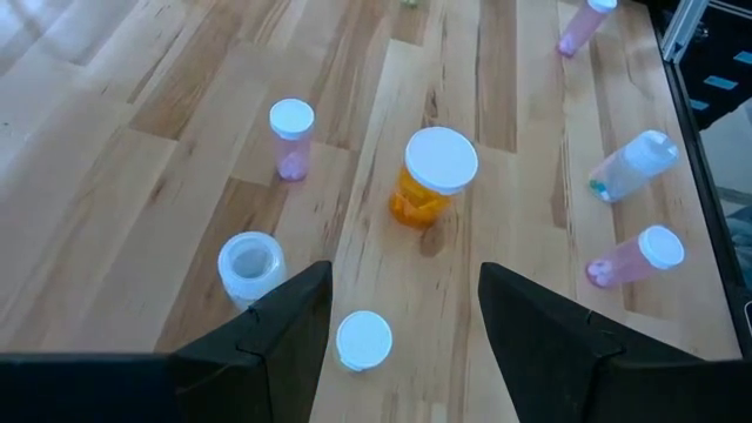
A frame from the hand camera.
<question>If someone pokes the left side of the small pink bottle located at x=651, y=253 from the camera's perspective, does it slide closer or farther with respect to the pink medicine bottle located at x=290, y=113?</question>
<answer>Farther.</answer>
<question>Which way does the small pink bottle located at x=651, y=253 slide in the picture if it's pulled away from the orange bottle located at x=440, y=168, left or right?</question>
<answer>Right.</answer>
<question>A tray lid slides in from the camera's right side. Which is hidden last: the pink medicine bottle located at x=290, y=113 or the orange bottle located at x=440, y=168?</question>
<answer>The pink medicine bottle.</answer>
